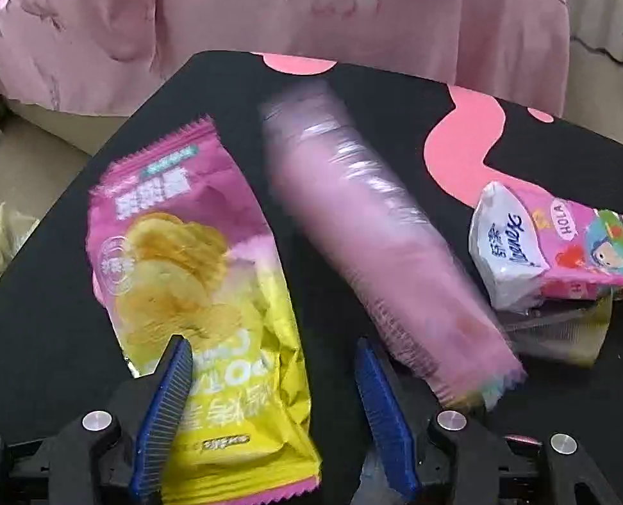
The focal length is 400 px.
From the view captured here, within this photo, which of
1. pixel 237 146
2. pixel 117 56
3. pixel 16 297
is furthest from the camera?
pixel 117 56

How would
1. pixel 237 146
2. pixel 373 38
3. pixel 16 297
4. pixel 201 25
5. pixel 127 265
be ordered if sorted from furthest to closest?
pixel 201 25 → pixel 373 38 → pixel 237 146 → pixel 16 297 → pixel 127 265

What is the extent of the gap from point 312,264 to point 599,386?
12.7cm

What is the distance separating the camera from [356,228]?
0.365 feet

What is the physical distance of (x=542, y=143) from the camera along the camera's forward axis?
19.5 centimetres

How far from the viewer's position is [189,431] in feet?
0.32

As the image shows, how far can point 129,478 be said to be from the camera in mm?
61

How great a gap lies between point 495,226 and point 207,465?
12.7 cm

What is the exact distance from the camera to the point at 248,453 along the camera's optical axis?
0.10m

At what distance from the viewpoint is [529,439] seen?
0.11 metres

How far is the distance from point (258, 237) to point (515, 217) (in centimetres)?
10.1

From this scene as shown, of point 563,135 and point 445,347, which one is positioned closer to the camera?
point 445,347

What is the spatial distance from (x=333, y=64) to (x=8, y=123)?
68.65 inches

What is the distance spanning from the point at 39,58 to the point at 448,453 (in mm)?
1075

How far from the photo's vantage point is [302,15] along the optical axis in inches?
12.47

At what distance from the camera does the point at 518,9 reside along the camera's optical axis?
24.7 centimetres

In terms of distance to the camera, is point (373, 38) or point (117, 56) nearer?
point (373, 38)

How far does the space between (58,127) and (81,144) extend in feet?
0.48

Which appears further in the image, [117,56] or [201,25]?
[117,56]

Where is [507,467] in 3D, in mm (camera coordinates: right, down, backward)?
(42, 44, -66)

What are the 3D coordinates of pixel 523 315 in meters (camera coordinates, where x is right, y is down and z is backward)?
(0.076, 0.022, -0.126)

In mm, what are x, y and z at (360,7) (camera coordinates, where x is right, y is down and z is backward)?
(45, -203, -283)

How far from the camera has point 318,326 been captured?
0.14 metres
